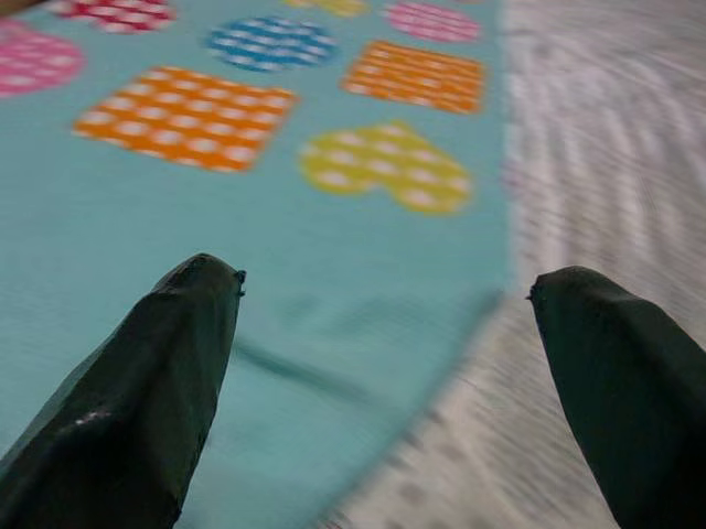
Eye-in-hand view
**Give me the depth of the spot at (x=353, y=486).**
Around 176 mm.

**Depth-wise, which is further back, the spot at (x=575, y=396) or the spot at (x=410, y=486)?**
The spot at (x=410, y=486).

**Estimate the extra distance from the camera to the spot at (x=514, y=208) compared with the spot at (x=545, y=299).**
Around 224 mm.

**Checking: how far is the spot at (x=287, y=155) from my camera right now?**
Around 332 mm.

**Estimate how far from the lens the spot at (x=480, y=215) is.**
Around 310 mm.

